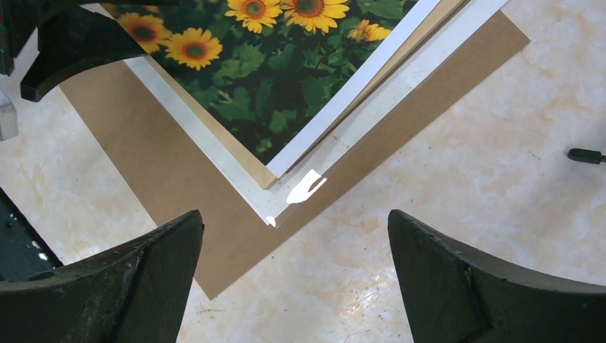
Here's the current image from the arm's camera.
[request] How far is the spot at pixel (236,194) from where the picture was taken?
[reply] approximately 32.0 cm
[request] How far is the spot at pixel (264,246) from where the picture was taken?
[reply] approximately 31.5 cm
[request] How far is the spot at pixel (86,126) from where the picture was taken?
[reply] approximately 35.0 cm
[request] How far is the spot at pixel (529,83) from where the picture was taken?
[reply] approximately 28.8 cm
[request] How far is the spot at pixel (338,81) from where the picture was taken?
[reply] approximately 29.6 cm
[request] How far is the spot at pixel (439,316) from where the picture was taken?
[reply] approximately 9.4 cm
